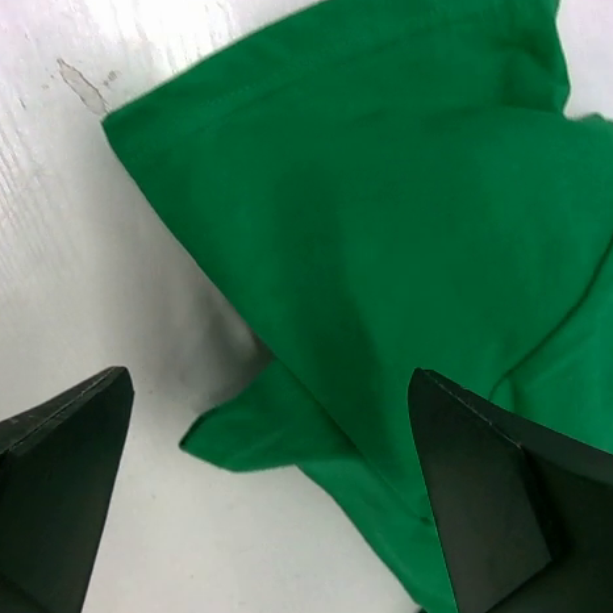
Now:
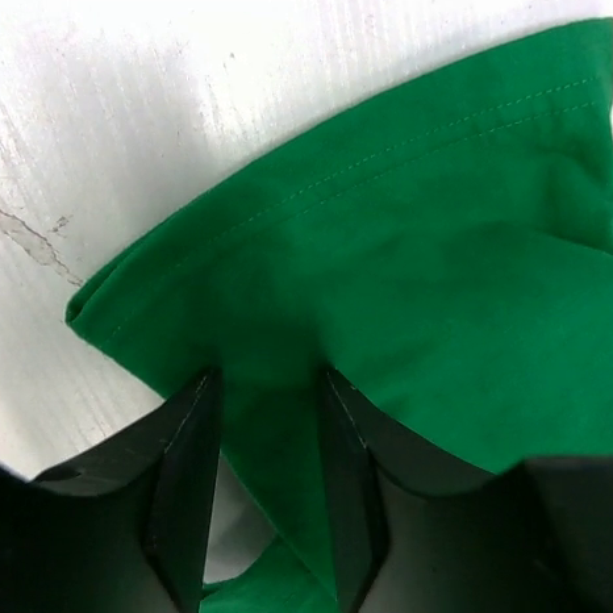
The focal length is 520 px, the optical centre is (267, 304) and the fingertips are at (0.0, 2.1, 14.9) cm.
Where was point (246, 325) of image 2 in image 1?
[256, 171]
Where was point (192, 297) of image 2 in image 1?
[213, 145]
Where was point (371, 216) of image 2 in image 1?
[359, 84]
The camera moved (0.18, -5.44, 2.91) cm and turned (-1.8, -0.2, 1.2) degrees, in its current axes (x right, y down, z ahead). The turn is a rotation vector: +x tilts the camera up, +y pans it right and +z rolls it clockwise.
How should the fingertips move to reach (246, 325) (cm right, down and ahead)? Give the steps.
Match in image 1: (256, 171)
Lens distortion: small
Corrected for the turn = (256, 171) rotated by (1.8, 0.2, -1.2) degrees = (255, 154)
Disparity in y = 154 - 325 = -171 px
Pixels from centre = 154 - 304 = -150 px
Depth = (focal length · move down - pixels from centre · move ahead) / disparity = (520 · (-5.44) - (-150) · 2.91) / (-171) = (-2828.8 - (-436.5)) / (-171) = -2392.3 / (-171) = 14.0 cm
Right of the camera = (x - centre x) · depth / focal length = (246 - 267) · 14.0 / 520 = -0.6 cm
Down from the camera = (y - centre y) · depth / focal length = (325 - 304) · 14.0 / 520 = 0.6 cm
From the fingertips = (right, down, depth) - fingertips = (-0.6, 0.6, 14.0) - (0.0, 2.1, 14.9) = (-0.6, -1.5, -0.9) cm
Between the fingers? maybe
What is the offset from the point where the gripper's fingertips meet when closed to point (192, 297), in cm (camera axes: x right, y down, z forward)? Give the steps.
Match in image 1: (213, 145)
Lens distortion: small
Corrected for the turn = (213, 145) rotated by (1.8, 0.2, -1.2) degrees = (211, 128)
Disparity in y = 128 - 297 = -169 px
Pixels from centre = 128 - 304 = -176 px
Depth = (focal length · move down - pixels from centre · move ahead) / disparity = (520 · (-5.44) - (-176) · 2.91) / (-169) = (-2828.8 - (-512.16)) / (-169) = -2316.64 / (-169) = 13.7 cm
Right of the camera = (x - centre x) · depth / focal length = (192 - 267) · 13.7 / 520 = -2.0 cm
Down from the camera = (y - centre y) · depth / focal length = (297 - 304) · 13.7 / 520 = -0.2 cm
From the fingertips = (right, down, depth) - fingertips = (-2.0, -0.2, 13.7) - (0.0, 2.1, 14.9) = (-2.0, -2.3, -1.2) cm
Between the fingers? no
